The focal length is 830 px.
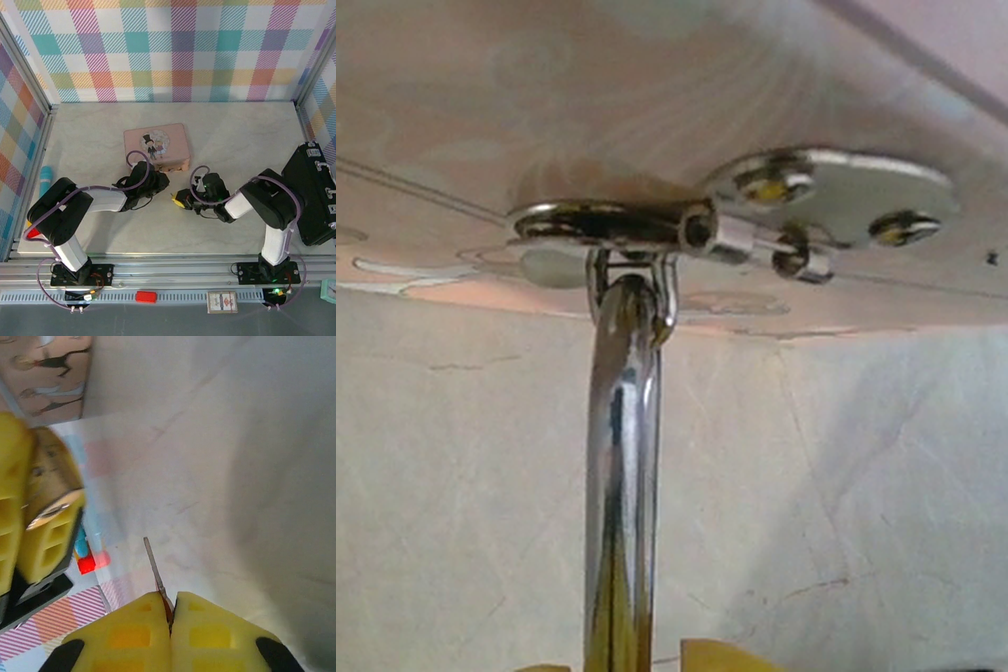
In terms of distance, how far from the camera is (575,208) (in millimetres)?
66

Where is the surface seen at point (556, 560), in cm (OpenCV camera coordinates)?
(-1.9, 3.7, 13.2)

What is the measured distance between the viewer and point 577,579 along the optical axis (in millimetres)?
135

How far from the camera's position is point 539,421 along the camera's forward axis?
0.434 feet

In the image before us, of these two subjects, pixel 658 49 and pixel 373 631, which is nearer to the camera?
pixel 658 49

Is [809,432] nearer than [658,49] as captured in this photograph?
No

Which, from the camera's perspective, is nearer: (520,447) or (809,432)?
(520,447)

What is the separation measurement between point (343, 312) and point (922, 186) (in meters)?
0.079

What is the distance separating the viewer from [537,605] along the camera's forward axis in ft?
0.422

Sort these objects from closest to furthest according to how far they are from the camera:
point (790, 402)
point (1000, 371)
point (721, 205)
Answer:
point (721, 205) < point (790, 402) < point (1000, 371)

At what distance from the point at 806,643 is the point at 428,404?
4.26 inches

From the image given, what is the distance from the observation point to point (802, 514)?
0.184 meters

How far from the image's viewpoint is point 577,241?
0.068 meters

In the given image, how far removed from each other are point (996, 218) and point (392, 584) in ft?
0.290

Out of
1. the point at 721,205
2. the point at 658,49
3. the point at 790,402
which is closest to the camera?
the point at 658,49

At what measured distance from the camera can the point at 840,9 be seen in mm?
42

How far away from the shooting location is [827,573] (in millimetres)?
190

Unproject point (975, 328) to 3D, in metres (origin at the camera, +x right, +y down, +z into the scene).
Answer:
(0.091, -0.002, 0.258)

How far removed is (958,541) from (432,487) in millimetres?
175

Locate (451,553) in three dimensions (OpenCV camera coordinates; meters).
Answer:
(-0.032, 0.032, 0.118)

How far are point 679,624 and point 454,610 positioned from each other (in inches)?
1.97

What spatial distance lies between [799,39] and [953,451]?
0.722 feet

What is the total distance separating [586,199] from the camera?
0.210 ft
